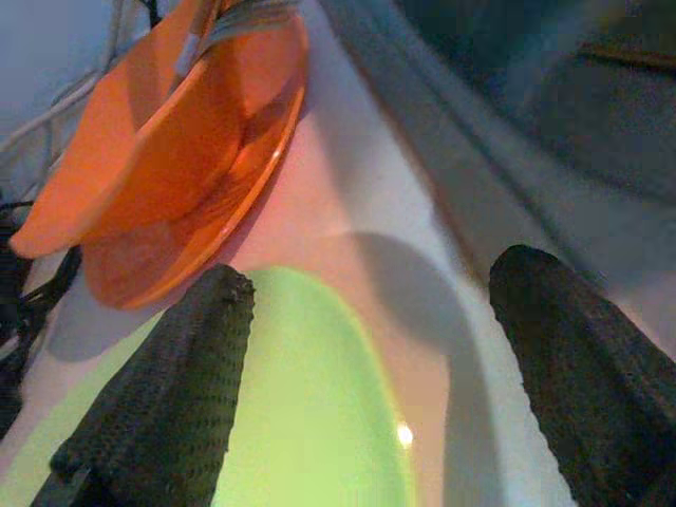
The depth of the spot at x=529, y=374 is 8.3 cm.
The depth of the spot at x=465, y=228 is 14.0 cm.
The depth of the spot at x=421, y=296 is 14.1 cm.
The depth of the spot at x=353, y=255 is 17.1 cm.
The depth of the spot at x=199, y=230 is 23.4 cm.
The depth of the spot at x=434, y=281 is 14.0 cm.
